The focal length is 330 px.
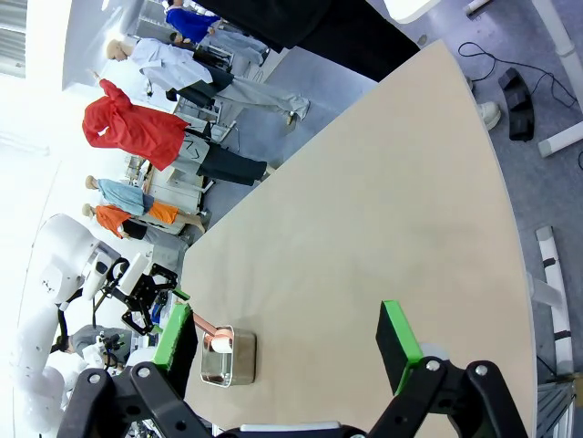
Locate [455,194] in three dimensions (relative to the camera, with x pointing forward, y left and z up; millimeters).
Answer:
(347, -187, 34)

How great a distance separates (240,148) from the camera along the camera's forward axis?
3846 millimetres

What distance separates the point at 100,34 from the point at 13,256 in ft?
11.255

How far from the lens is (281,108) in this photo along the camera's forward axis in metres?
2.571

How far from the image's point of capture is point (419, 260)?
0.369 m

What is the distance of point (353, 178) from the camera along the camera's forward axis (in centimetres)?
51.2

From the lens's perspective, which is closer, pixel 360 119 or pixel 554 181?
pixel 360 119

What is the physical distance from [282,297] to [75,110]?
4.982 m

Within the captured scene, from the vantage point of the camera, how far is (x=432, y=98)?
404 mm

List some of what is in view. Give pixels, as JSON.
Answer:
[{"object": "pan", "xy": [227, 358]}]

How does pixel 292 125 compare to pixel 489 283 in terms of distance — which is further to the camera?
pixel 292 125

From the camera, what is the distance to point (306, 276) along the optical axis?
0.551 m

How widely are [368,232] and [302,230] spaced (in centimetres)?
16.8

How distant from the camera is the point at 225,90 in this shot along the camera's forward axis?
2299 mm

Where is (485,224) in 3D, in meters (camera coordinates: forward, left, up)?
(0.304, -0.202, -0.001)

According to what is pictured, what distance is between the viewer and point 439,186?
369mm

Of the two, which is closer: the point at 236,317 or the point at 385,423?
the point at 385,423

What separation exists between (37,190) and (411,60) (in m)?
4.887
